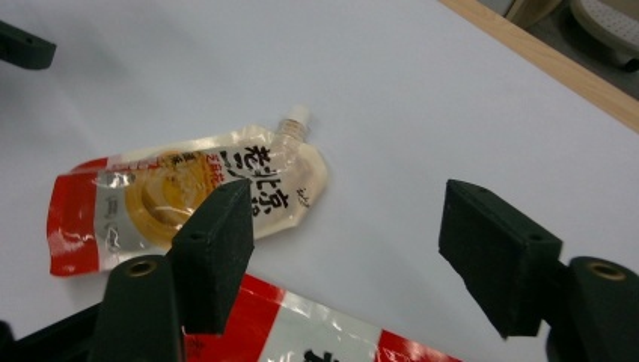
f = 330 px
Question: In this picture, how far from the camera is the surface at (246, 101)?
Answer: 10.5 in.

Question: Distance, the surface at (174, 198) to the surface at (252, 156)?
Answer: 2.4 in.

Question: Is it the surface at (359, 284) or the surface at (597, 30) that's farther from the camera?
Answer: The surface at (597, 30).

Question: what is distance of the surface at (174, 198) to the camera
Answer: 7.5 in.

Question: Is it the case that the surface at (252, 156) lies farther from the camera than the surface at (603, 156)?
Answer: No.

Question: I want to know how far the surface at (127, 145) is from the camera.
Answer: 9.2 in.

